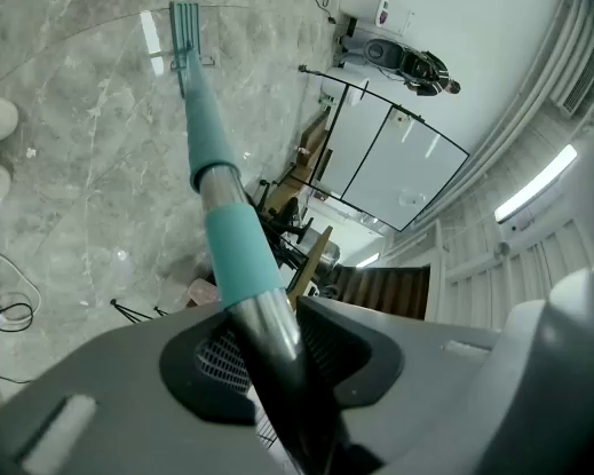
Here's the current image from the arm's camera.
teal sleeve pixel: <238, 250>
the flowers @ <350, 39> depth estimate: flowers not found
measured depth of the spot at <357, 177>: 6.1 feet
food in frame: nope
